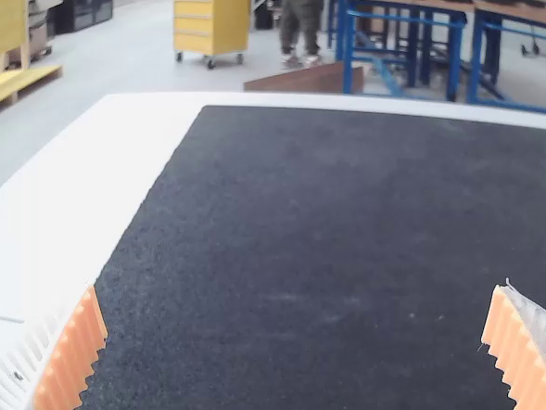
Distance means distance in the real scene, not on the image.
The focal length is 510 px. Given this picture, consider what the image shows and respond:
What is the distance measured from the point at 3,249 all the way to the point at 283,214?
338mm

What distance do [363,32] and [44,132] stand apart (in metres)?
3.837

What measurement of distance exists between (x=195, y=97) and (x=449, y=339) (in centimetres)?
78.3

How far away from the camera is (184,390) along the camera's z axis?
338 millimetres

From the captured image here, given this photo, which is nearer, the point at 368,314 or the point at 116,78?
the point at 368,314

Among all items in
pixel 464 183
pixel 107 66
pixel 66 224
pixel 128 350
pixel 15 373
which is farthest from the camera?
pixel 107 66

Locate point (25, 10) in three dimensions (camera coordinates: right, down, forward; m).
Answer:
(-2.598, -2.015, 4.284)

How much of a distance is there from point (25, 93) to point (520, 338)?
4.687 m

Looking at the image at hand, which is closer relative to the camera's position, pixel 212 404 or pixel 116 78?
pixel 212 404

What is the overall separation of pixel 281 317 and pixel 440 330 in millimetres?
134

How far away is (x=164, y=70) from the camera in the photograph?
4.524m

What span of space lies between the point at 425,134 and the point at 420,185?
218 mm

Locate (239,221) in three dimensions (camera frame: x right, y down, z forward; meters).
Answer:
(-0.037, 0.018, 0.563)

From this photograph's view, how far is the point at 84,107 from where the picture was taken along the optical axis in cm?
350.6

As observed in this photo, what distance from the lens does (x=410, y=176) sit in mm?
680

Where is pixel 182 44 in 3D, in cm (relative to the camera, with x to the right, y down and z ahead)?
(-94.1, -163.1, 492.4)

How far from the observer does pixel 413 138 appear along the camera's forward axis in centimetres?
82.1

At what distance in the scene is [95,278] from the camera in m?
0.476

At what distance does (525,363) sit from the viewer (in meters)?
0.098

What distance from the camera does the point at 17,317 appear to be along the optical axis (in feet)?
1.371

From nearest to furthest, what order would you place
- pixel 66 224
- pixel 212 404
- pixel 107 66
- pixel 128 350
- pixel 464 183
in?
1. pixel 212 404
2. pixel 128 350
3. pixel 66 224
4. pixel 464 183
5. pixel 107 66

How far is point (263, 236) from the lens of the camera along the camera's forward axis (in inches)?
21.00

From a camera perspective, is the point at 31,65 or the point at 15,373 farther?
the point at 31,65
